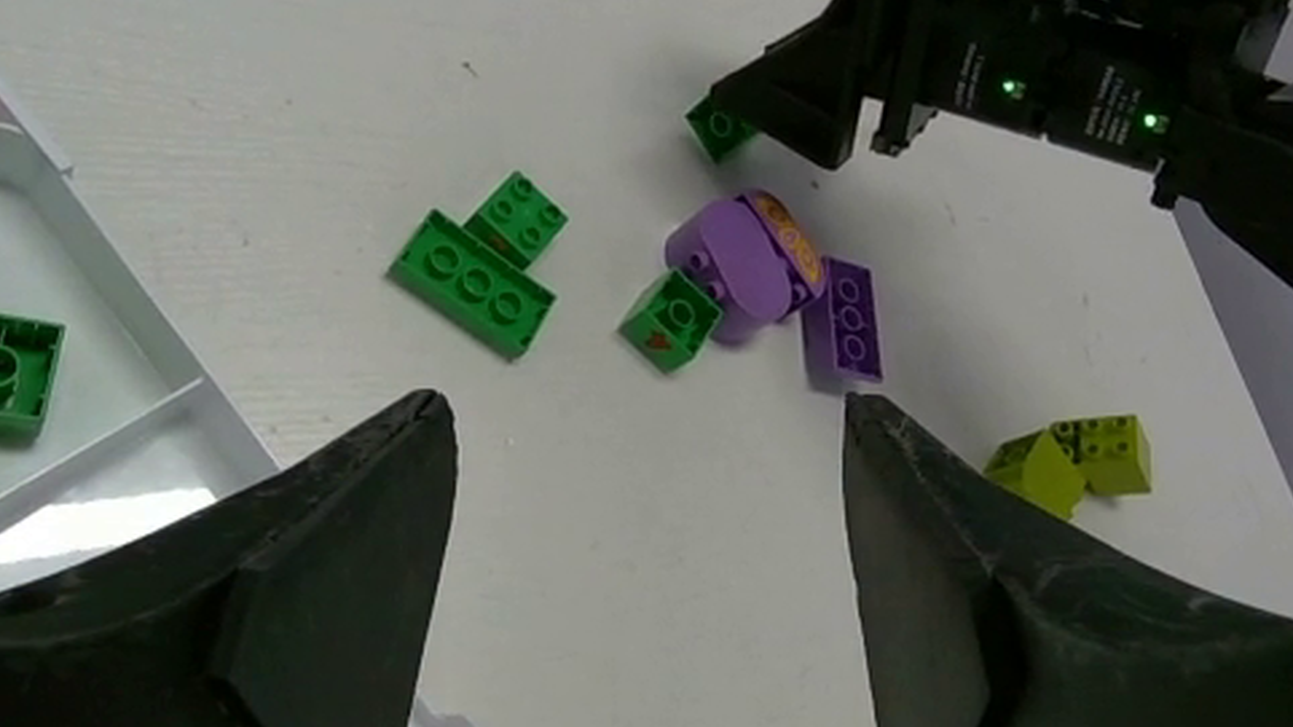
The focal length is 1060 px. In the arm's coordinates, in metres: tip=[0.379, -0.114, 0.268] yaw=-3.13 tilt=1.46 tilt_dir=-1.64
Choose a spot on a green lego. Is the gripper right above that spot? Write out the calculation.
Green lego: at (462, 274)
Where the gripper would land: (218, 696)
Error right in the picture: about 0.055 m
Error up in the picture: about 0.167 m
Picture right, in the arm's axes = (cos(yaw), sin(yaw)) = (cos(-3.13), sin(-3.13)) = (-1.000, -0.012)
Picture up, in the arm's axes = (-sin(yaw), cos(yaw)) = (0.012, -1.000)
Move = error right * picture right + error up * picture up = 0.055 * (-1.000, -0.012) + 0.167 * (0.012, -1.000) = (-0.053, -0.168) m
Goal = tip + move = (0.379, -0.114) + (-0.053, -0.168) = (0.326, -0.282) m
Length of the move = sqrt((-0.053)^2 + (-0.168)^2) = 0.176 m
Lined up (within 0.02 m)? 0.176 >= 0.02, so no
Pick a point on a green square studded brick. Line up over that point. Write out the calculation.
Green square studded brick: at (677, 315)
Where the gripper would land: (218, 696)
Error right in the picture: about 0.156 m
Error up in the picture: about 0.180 m
Picture right, in the arm's axes = (cos(yaw), sin(yaw)) = (cos(-3.13), sin(-3.13)) = (-1.000, -0.012)
Picture up, in the arm's axes = (-sin(yaw), cos(yaw)) = (0.012, -1.000)
Move = error right * picture right + error up * picture up = 0.156 * (-1.000, -0.012) + 0.180 * (0.012, -1.000) = (-0.154, -0.182) m
Goal = tip + move = (0.379, -0.114) + (-0.154, -0.182) = (0.225, -0.296) m
Length of the move = sqrt((-0.154)^2 + (-0.182)^2) = 0.238 m
Already lined up (within 0.02 m)? 0.238 >= 0.02, so no
